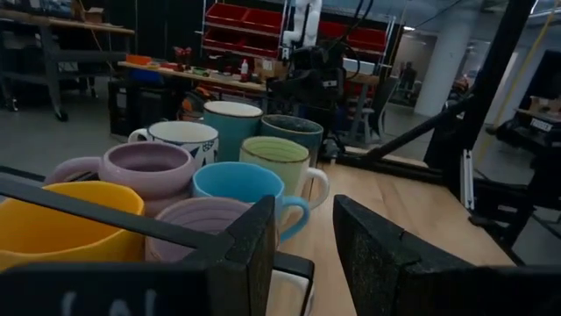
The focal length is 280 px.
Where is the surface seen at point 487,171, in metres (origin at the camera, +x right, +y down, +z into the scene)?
(2.663, 0.143, 3.645)

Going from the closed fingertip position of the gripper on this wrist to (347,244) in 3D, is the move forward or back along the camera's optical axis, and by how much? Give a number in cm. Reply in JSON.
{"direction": "back", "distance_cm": 2.0}

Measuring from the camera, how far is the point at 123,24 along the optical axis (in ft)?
13.43

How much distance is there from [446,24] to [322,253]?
550.3 cm

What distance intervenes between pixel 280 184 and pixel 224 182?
6.3 cm

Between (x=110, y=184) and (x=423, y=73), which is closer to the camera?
(x=110, y=184)

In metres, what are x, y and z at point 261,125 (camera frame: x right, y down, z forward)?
(-0.032, -0.054, 0.434)

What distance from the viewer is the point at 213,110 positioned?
0.43 meters

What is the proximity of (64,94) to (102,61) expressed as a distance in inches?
36.67

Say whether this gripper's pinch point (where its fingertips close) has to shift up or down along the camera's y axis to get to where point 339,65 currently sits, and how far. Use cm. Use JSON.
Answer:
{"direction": "up", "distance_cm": 20.9}

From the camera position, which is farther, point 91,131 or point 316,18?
point 91,131

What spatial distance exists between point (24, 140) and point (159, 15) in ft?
8.75

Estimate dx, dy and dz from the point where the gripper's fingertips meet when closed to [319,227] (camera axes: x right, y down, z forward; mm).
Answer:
(51, 92, 361)

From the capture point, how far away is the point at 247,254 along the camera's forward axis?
6.2 centimetres

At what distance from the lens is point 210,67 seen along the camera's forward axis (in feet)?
11.42

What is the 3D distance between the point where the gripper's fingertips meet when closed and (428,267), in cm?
5.6

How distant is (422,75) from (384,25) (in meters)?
1.27

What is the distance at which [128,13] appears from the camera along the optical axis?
13.416ft

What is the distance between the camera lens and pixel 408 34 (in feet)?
15.54

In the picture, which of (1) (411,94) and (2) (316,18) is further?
(1) (411,94)

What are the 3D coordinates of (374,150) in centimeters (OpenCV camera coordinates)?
(24.6, -2.7, 75.8)

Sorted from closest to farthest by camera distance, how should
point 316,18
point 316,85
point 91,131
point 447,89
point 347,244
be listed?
point 347,244 < point 316,85 < point 316,18 < point 91,131 < point 447,89

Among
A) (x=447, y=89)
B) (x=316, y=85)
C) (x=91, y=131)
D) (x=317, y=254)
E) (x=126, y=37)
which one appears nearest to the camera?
(x=317, y=254)

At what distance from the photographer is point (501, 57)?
622mm

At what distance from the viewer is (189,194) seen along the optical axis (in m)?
0.27

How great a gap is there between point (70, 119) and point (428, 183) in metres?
3.67

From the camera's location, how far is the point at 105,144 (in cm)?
270.5
